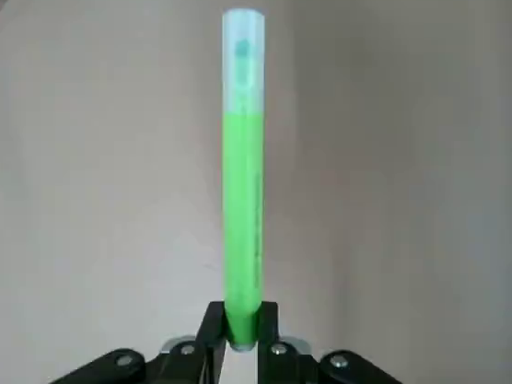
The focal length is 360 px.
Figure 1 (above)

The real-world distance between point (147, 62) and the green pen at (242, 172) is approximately 24 centimetres.
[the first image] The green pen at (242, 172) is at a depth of 13 centimetres.
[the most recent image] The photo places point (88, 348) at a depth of 35 centimetres.
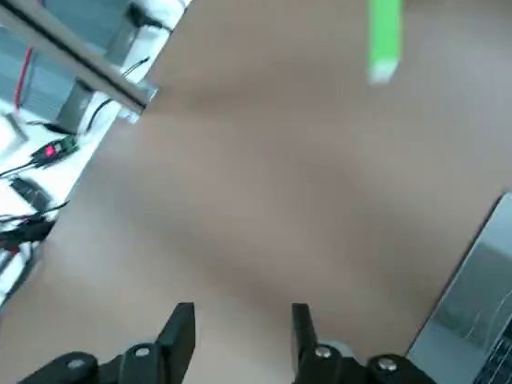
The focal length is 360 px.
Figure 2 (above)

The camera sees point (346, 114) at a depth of 57 centimetres.
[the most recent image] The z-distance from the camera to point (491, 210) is 52 centimetres.
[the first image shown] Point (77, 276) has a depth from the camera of 34 centimetres.
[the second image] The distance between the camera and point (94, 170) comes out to 64 centimetres.
